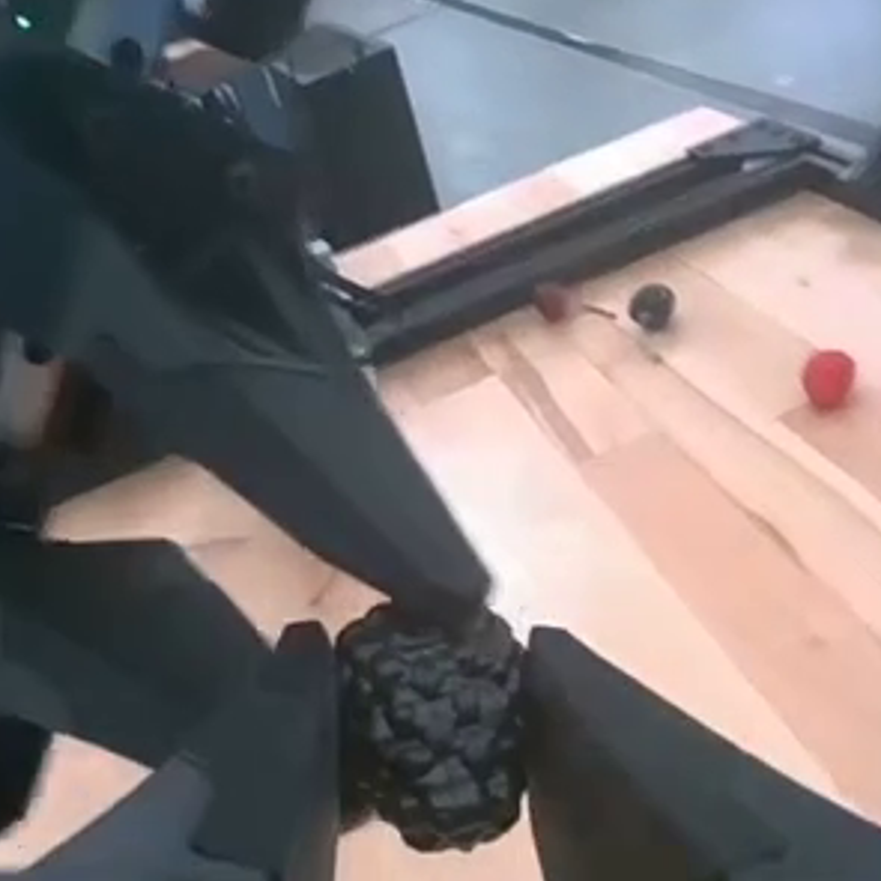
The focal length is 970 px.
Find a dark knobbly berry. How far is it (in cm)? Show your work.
Pixel: (431, 727)
Edge pixels: (429, 614), (438, 850)
Size in pixels = √((438 - 429)² + (850 - 614)²) = 236 px
True size ≈ 2.4 cm
Depth = focal length · true size / size in pixels = 970 · 2.4 / 236 = 9.9 cm
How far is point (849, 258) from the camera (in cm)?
54.2
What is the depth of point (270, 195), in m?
0.131
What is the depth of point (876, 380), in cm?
45.9
